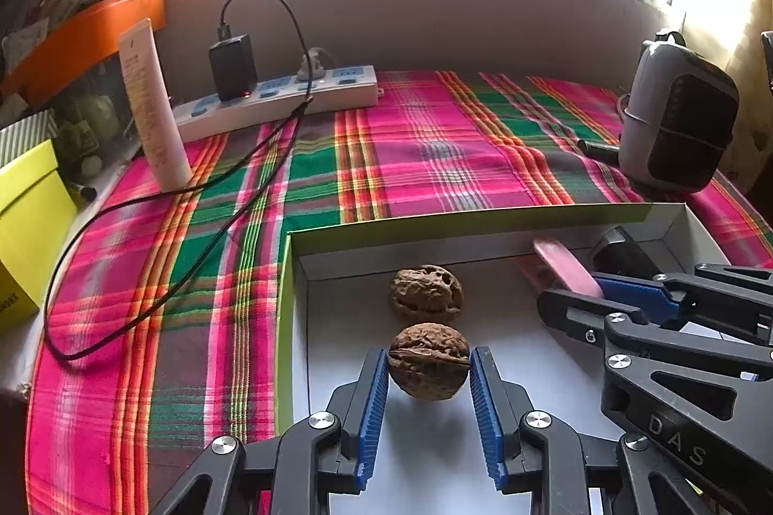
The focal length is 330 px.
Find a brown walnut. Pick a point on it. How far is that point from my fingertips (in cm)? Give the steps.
Where the fingertips would meet: at (427, 359), depth ≈ 13.1 cm
Brown walnut: at (429, 354), depth ≈ 11.0 cm
Ahead = object depth - fingertip depth = 11.0 - 13.1 = -2.1 cm
Right of the fingertips ≈ 0.1 cm
Down from the fingertips ≈ -0.7 cm
Distance = sqrt(ahead^2 + right^2 + down^2) = sqrt((-2.1)^2 + 0.1^2 + (-0.7)^2) = 2.2 cm
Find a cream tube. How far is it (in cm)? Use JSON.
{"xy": [165, 152], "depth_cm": 18.4}
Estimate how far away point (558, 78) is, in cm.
47.7
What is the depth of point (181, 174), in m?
0.207
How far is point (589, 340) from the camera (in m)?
0.114
